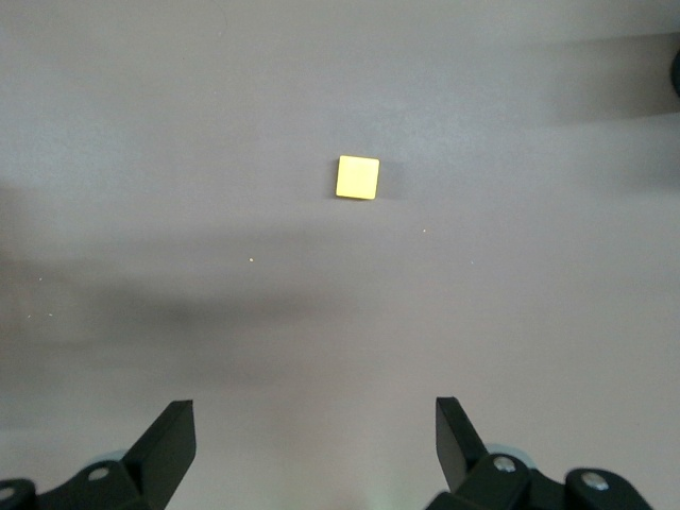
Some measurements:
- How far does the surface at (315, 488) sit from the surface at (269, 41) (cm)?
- Looks like 66.4 centimeters.
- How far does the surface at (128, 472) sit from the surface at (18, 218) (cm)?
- Looks like 63.2 centimeters.
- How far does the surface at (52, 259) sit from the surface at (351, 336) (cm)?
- Looks like 44.9 centimeters.
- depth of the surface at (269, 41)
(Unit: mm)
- It's about 529 millimeters away.
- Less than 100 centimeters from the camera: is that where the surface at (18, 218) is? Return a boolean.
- True
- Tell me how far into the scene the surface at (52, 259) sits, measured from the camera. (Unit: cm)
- About 59.3 centimeters.
